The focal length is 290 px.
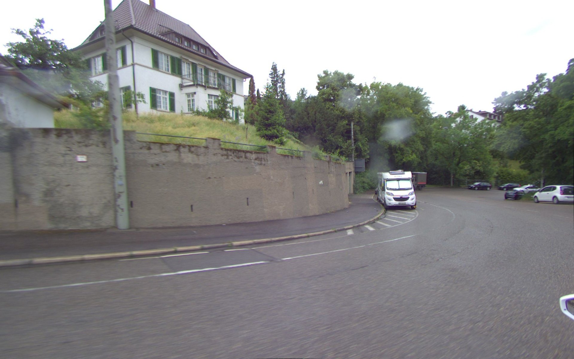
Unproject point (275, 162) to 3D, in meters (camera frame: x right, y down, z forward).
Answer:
(-0.65, -0.86, 13.81)

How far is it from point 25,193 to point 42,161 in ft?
3.16

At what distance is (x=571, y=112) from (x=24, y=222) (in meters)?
34.2

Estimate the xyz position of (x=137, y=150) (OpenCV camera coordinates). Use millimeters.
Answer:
(-5069, -997, 9830)

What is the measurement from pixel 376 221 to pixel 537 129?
83.1 ft

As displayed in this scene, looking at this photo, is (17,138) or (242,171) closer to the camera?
(17,138)

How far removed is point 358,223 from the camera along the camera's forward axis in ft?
41.6

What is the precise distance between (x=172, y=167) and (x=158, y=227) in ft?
7.02

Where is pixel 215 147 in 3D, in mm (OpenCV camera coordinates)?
(-2892, -1303, 11558)

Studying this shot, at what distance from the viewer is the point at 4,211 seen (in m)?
8.13

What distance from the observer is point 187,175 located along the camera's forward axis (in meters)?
10.8

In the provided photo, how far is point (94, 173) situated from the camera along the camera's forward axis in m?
9.21

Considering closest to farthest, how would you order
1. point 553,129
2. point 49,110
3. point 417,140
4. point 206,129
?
point 49,110, point 206,129, point 553,129, point 417,140

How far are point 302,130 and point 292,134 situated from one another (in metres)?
2.96

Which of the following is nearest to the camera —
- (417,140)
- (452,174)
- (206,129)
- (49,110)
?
(49,110)

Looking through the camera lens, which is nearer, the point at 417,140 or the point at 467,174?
the point at 417,140

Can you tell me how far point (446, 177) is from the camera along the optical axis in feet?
208

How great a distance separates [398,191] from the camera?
20.4 m

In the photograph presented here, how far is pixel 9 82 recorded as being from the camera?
27.2ft

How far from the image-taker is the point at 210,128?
595 inches

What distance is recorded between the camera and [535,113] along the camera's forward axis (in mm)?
29168

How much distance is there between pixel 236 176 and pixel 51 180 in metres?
5.96

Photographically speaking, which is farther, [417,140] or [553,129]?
[417,140]
